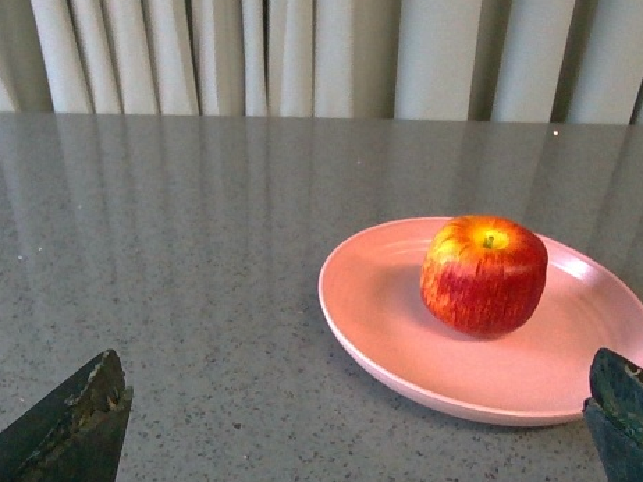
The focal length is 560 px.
Alignment to the wide pink plate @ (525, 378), two components please: lateral and vertical. Roughly is fine. Answer in a sentence.
Move 5 inches right and 6 inches down to align with the wide pink plate.

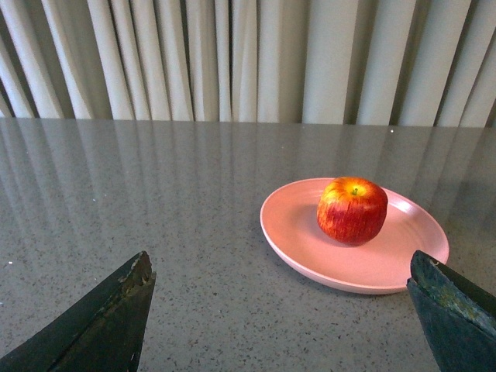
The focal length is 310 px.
Alignment to the wide pink plate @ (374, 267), two components please: lateral and vertical. Roughly is fine. Answer in a sentence.
Move 5 inches right and 6 inches down to align with the wide pink plate.

